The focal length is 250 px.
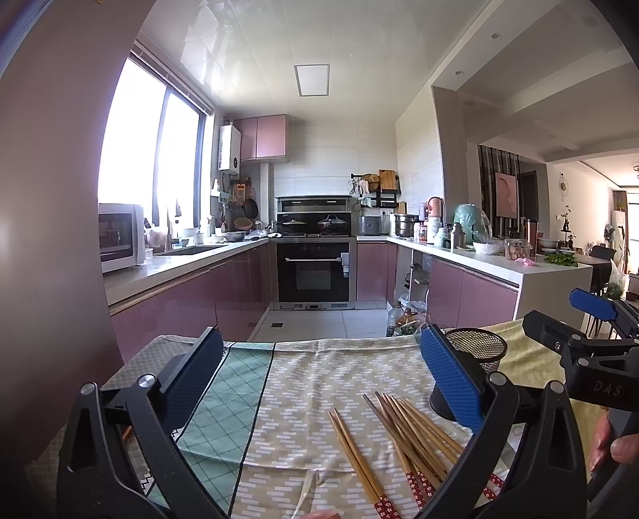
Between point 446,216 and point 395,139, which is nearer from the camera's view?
point 446,216

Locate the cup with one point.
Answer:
(477,351)

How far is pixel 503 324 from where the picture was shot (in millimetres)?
461

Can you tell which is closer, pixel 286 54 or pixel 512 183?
pixel 286 54

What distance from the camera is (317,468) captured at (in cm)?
18.0

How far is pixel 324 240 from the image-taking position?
2.53m

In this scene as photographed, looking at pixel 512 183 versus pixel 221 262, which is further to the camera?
pixel 512 183

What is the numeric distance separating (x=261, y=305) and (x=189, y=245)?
87.7 centimetres

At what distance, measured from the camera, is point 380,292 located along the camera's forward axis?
8.639 feet

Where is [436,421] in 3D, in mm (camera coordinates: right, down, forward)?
(143, 202, 231)

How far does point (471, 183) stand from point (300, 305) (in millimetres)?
2904

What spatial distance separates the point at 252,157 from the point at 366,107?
58.38 inches

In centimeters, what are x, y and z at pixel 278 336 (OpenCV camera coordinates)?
(-36.8, 67.8, 204.3)

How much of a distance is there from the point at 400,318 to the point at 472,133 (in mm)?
2938

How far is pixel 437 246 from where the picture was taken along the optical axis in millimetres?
1499

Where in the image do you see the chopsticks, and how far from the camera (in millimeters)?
(399, 435), 216 millimeters

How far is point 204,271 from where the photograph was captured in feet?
3.62

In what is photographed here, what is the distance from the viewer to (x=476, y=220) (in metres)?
1.56

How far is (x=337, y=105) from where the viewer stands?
242.4 cm
